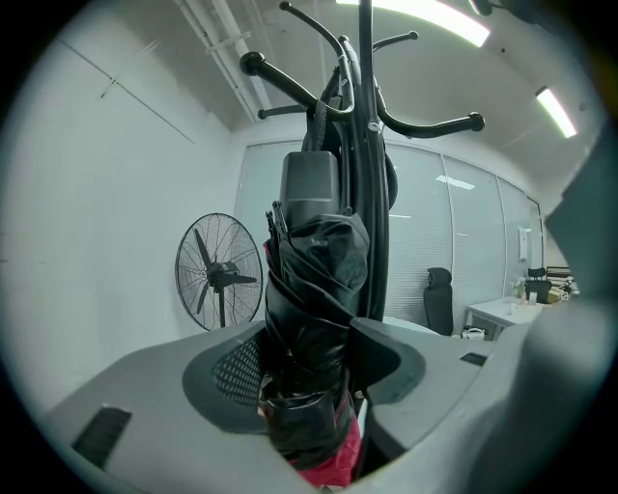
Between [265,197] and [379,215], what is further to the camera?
[265,197]

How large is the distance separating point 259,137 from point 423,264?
2296 millimetres

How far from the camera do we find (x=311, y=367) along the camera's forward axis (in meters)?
0.08

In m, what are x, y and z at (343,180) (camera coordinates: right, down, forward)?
(0.032, -0.063, 0.128)

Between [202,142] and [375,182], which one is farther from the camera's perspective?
[202,142]

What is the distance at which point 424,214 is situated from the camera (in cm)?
123.1

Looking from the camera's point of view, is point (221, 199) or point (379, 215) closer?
point (379, 215)

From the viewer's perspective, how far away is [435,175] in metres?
1.23

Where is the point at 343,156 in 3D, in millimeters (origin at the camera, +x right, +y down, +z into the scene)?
(34, -91, 131)

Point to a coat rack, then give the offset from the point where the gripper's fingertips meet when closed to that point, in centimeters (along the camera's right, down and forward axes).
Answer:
(368, 117), offset (4.8, -17.8, -0.4)

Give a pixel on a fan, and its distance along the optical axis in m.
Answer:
(218, 277), 0.877 m

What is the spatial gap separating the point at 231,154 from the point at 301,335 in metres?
2.09

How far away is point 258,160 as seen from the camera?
4.748 ft

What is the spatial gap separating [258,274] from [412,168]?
1.79 m

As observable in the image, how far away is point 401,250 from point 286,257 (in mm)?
1471

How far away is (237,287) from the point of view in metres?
0.92

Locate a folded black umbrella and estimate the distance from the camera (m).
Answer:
[316,289], 0.083 m

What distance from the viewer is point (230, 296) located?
95.0 centimetres

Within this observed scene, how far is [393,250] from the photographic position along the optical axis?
4.167 feet

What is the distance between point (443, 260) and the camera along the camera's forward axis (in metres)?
1.16
